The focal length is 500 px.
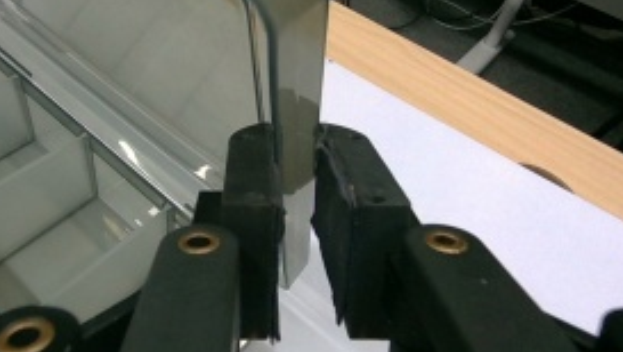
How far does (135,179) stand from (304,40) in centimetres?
12.5

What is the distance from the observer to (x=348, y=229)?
80mm

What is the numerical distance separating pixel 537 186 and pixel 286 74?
240 millimetres

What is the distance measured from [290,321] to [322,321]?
0.043ft

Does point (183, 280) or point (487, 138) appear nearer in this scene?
point (183, 280)

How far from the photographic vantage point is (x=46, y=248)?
0.197 m

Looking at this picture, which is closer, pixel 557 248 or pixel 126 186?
pixel 126 186

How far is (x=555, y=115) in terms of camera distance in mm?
1497

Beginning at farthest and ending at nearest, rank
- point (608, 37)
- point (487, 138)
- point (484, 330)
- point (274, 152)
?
point (608, 37)
point (487, 138)
point (274, 152)
point (484, 330)

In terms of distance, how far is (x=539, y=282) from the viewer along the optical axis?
245 mm

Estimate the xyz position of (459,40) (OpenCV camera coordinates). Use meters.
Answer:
(0.472, -0.440, 1.630)

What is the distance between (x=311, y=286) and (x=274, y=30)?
0.519 ft

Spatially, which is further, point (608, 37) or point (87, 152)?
point (608, 37)

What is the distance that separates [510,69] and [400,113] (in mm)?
1441

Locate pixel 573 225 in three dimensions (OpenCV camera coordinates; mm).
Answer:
(132, 24, 271)

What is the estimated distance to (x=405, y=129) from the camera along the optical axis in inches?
11.60

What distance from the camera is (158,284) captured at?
0.196 feet

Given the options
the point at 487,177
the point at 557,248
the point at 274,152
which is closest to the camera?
the point at 274,152

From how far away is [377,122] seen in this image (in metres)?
0.294

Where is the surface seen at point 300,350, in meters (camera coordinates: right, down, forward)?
(-0.005, 0.067, 0.198)

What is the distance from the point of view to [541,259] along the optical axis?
9.98 inches

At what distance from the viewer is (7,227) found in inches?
7.10

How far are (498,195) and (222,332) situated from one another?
0.805ft
